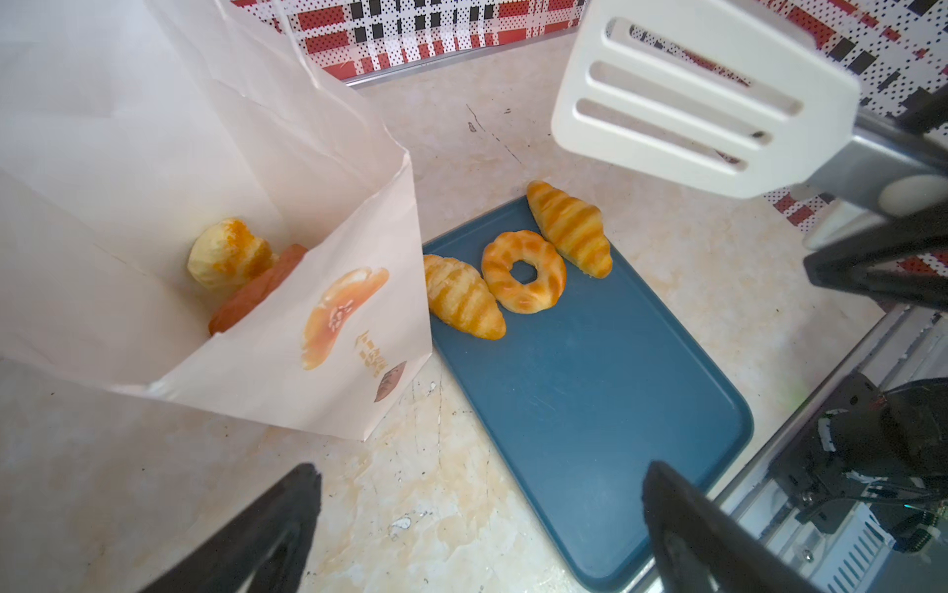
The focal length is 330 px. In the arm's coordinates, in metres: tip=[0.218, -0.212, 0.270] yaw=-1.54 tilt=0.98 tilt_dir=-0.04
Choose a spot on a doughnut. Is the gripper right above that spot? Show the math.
Doughnut: pixel (524, 278)
Where the gripper would land: (448, 490)
Offset right in the picture ≈ 0.086 m
Offset up in the picture ≈ 0.218 m
Picture right, in the arm's axes = (cos(yaw), sin(yaw)) = (cos(-1.54), sin(-1.54)) = (0.031, -1.000)
Picture up, in the arm's axes = (-sin(yaw), cos(yaw)) = (1.000, 0.031)
Move = offset right · picture right + offset up · picture up = 0.086 · (0.031, -1.000) + 0.218 · (1.000, 0.031) = (0.221, -0.079) m
New position = tip + move = (0.218, -0.212) + (0.221, -0.079) = (0.439, -0.291) m
Length of the move = √(0.221² + (-0.079)²) = 0.235 m
Lined up (within 0.02 m)? 0.235 ≥ 0.02, so no
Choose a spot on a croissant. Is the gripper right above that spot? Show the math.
Croissant: pixel (464, 298)
Where the gripper would land: (448, 490)
Offset right in the picture ≈ 0.008 m
Offset up in the picture ≈ 0.167 m
Picture right, in the arm's axes = (cos(yaw), sin(yaw)) = (cos(-1.54), sin(-1.54)) = (0.031, -1.000)
Picture up, in the arm's axes = (-sin(yaw), cos(yaw)) = (1.000, 0.031)
Move = offset right · picture right + offset up · picture up = 0.008 · (0.031, -1.000) + 0.167 · (1.000, 0.031) = (0.167, -0.003) m
New position = tip + move = (0.218, -0.212) + (0.167, -0.003) = (0.385, -0.215) m
Length of the move = √(0.167² + (-0.003)²) = 0.167 m
Lined up (within 0.02 m)? 0.167 ≥ 0.02, so no
